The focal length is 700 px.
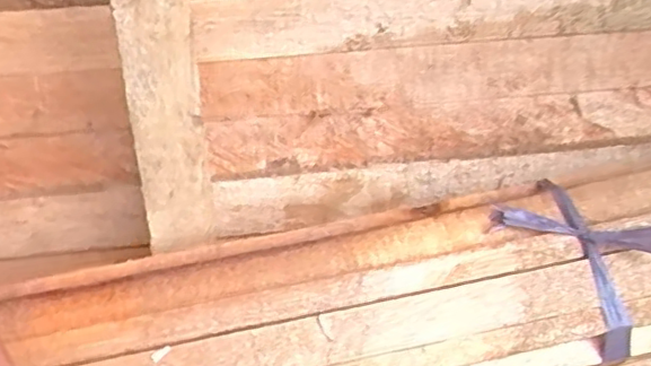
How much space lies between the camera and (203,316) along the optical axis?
1.415 feet

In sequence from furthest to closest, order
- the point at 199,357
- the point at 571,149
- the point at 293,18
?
the point at 571,149, the point at 293,18, the point at 199,357

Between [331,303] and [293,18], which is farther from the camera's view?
[293,18]

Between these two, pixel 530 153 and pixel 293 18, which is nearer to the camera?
pixel 293 18

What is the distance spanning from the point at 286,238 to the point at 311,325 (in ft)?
0.217

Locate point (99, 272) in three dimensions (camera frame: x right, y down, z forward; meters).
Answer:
(-0.149, 0.059, 0.456)

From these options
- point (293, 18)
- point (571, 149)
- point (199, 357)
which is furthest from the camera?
point (571, 149)

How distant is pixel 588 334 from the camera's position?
449 millimetres

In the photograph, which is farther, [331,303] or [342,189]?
[342,189]

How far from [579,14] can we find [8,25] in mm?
462

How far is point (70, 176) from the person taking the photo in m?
0.598

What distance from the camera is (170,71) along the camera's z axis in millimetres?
459

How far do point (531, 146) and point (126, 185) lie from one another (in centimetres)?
35.9

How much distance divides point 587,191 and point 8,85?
0.453 m

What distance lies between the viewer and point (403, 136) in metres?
0.613

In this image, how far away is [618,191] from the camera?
0.479 metres

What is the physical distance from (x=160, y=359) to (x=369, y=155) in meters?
0.275

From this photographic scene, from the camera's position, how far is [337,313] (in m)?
0.435

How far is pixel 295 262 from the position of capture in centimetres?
45.5

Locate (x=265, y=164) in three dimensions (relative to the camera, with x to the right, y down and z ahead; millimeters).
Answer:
(-52, -16, 607)

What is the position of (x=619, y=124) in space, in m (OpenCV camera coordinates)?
(0.263, -0.052, 0.629)

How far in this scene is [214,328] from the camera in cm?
43.0

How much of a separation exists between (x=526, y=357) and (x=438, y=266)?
0.080 metres
